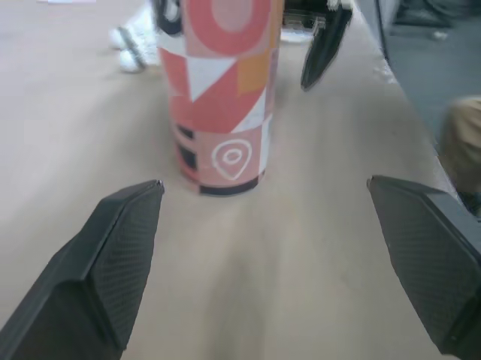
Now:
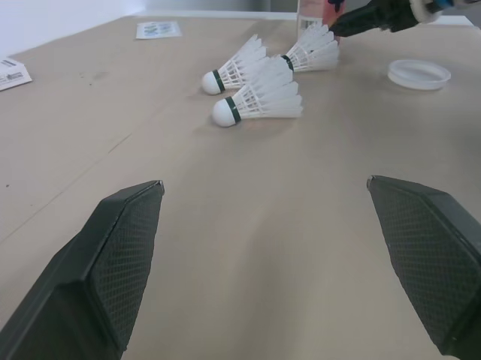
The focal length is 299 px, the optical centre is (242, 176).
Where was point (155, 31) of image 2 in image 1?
out of view
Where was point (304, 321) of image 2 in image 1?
[180, 187]
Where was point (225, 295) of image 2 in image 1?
[125, 179]
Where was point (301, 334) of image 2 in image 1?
[177, 193]
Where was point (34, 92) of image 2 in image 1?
out of view
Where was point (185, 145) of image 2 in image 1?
[96, 91]
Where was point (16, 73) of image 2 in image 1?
out of view
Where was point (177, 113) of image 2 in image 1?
[89, 67]
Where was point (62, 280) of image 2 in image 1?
on the gripper
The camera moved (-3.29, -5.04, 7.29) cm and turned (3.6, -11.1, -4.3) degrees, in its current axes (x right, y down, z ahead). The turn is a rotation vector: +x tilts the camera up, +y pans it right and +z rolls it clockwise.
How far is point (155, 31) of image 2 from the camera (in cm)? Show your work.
Match in image 1: out of view, so can't triangulate
Depth ≈ 59.3 cm
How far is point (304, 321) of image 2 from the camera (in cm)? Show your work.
Match in image 1: (180, 187)
Lens distortion: small
With the camera's turn undone = (180, 187) rotated by (-3.6, 11.1, 4.3) degrees = (237, 203)
Shift in y = 203 − 321 = -118 px
Pixels from centre = 203 − 176 = 27 px
Depth = (focal length × move down − pixels from centre × move ahead) ÷ shift = (299 × (-5.04) − 27 × 7.29) ÷ (-118) = (-1506.96 − 196.83) ÷ (-118) = -1703.79 ÷ (-118) = 14.4 cm
